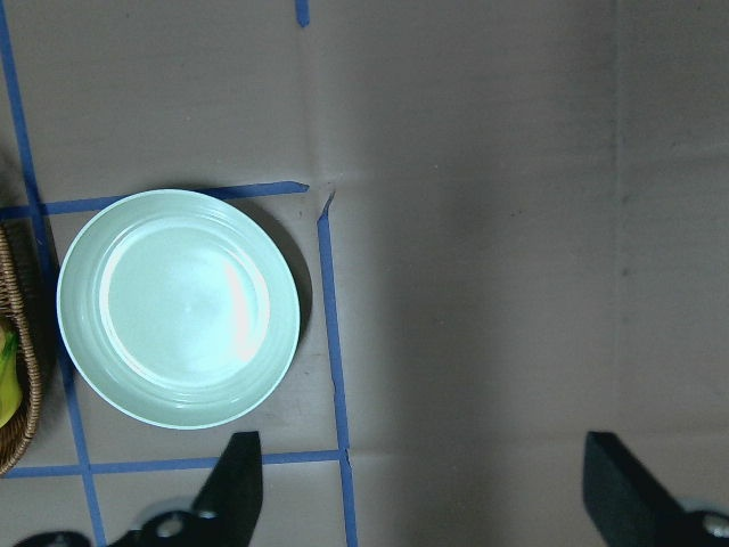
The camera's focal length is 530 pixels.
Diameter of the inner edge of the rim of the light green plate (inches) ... 7 inches
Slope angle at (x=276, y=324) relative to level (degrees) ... 23°
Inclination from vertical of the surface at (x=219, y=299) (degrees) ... 90°
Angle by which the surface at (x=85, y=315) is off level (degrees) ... 36°
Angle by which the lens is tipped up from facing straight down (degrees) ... 9°
